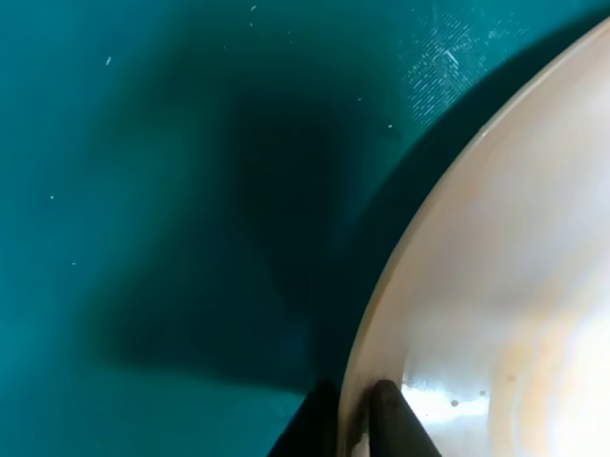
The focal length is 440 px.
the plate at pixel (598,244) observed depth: 8.8 cm
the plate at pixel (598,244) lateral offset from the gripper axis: right 4.9 cm
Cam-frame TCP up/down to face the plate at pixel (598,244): up
